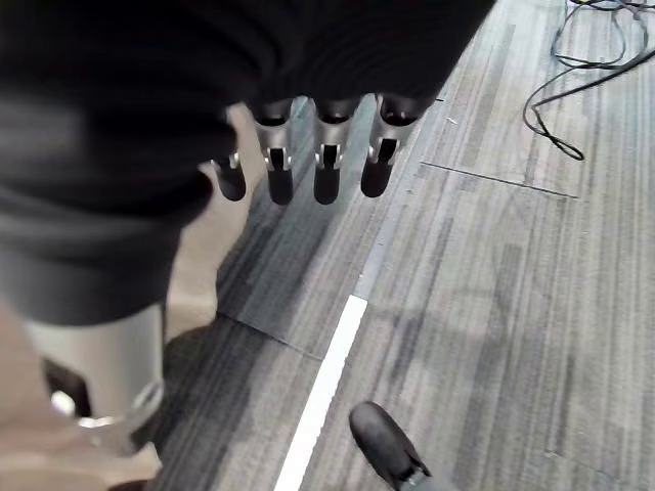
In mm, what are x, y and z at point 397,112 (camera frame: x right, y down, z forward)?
(28, -56, 118)

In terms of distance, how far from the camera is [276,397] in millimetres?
552

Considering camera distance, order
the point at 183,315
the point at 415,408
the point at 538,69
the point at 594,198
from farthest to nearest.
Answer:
the point at 538,69, the point at 594,198, the point at 415,408, the point at 183,315

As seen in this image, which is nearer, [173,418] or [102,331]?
[102,331]

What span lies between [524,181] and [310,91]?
729 mm

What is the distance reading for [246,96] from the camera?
62 millimetres

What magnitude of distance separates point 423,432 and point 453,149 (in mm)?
580

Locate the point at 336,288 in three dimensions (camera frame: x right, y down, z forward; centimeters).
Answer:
(3.1, 4.9, 62.3)

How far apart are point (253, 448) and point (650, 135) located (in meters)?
0.986

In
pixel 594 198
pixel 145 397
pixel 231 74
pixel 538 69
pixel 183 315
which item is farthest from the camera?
pixel 538 69

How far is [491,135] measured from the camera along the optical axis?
72.0 cm

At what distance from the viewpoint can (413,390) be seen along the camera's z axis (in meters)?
0.532

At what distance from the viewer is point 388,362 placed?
55.5cm

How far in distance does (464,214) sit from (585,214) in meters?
0.217

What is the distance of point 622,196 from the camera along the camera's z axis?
0.612m

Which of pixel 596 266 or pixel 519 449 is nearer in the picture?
pixel 519 449

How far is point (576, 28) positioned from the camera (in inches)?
31.91

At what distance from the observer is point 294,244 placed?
26.62 inches

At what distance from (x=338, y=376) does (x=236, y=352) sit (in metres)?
0.191

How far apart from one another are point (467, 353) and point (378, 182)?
48.4cm

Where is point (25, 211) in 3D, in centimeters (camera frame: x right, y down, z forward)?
(-4.6, -0.8, 5.0)

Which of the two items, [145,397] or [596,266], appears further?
[596,266]

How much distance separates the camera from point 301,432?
1.726 ft
